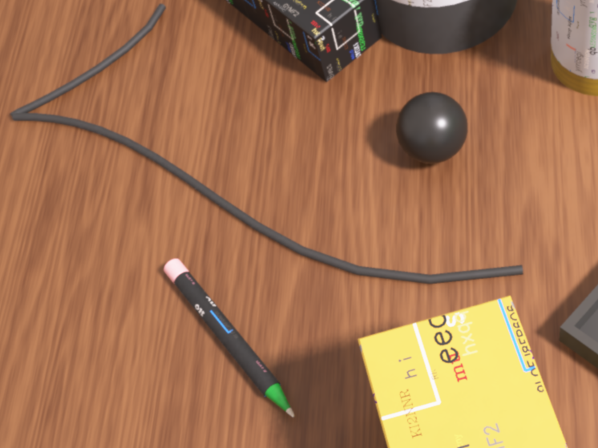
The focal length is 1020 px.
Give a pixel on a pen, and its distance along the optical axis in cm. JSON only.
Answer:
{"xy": [227, 334], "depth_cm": 50.8}

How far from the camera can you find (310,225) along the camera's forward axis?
54.3cm

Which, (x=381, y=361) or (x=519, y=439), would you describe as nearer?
(x=519, y=439)

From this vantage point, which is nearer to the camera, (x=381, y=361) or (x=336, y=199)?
(x=381, y=361)

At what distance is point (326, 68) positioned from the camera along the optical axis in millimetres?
579

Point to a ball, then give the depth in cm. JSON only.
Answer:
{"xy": [431, 127], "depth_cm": 51.8}

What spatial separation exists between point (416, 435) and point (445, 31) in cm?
25.7

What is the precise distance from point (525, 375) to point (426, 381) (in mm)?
39

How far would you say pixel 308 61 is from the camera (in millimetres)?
588

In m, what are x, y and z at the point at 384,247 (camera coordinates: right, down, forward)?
(0.044, 0.012, 0.528)

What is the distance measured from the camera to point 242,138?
1.904ft

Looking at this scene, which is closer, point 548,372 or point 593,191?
point 548,372

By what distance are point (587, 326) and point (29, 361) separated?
0.284 m

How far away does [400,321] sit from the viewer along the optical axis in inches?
19.88

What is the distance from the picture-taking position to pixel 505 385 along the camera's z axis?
0.399 metres

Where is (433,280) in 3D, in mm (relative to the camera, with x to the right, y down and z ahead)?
(67, 28, 508)

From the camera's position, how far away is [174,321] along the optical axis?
1.736ft

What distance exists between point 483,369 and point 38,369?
245 millimetres

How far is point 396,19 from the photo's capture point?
0.571m
